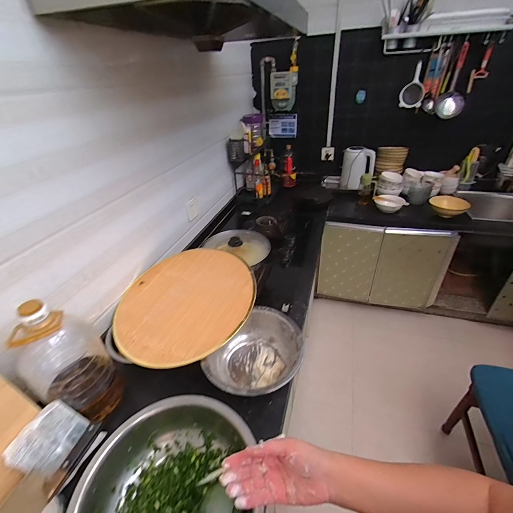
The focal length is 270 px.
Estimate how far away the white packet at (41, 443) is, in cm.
58.7
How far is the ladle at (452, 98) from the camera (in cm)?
141.7
